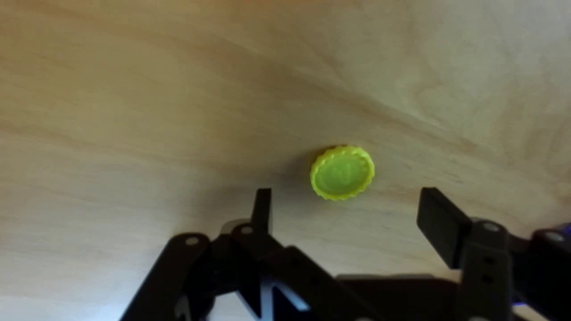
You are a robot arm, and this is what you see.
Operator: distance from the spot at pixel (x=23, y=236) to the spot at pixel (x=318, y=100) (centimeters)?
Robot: 16.3 centimeters
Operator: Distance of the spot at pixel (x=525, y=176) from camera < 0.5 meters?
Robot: yep
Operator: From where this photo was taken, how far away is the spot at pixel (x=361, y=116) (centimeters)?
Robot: 14.7 centimeters
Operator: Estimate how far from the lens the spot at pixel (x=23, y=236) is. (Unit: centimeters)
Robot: 16.6 centimeters
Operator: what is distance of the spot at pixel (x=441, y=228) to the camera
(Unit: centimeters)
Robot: 14.0 centimeters
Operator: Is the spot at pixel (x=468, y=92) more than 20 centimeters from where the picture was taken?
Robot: nope
